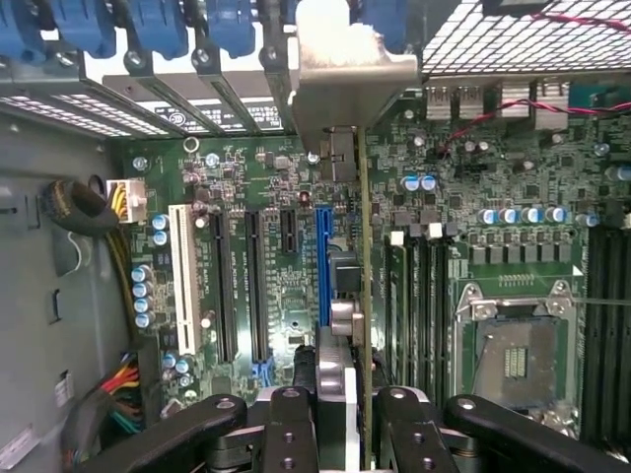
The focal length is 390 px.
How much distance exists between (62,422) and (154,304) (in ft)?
0.24

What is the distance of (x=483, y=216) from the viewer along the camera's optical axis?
0.729ft

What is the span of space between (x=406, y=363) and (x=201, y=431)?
0.17 metres

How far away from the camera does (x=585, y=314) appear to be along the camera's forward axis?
0.24 meters

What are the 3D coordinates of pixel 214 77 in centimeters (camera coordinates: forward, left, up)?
(12.0, 3.1, 5.1)

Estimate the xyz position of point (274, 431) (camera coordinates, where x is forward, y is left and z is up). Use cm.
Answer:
(8.7, 0.9, -4.3)

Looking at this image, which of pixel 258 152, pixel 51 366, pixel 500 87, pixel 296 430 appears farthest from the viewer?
pixel 258 152

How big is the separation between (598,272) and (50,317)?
0.971 ft

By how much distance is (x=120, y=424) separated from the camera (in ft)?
0.68

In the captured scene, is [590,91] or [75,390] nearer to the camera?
[75,390]

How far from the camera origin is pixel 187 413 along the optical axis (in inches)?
3.77

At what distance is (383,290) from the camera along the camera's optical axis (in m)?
0.23

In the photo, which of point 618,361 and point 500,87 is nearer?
point 500,87

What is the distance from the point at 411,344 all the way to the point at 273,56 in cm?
18.2

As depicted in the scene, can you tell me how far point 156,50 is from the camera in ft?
0.35

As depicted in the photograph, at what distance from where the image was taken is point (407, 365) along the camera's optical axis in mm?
237

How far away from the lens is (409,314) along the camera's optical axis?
23.3cm

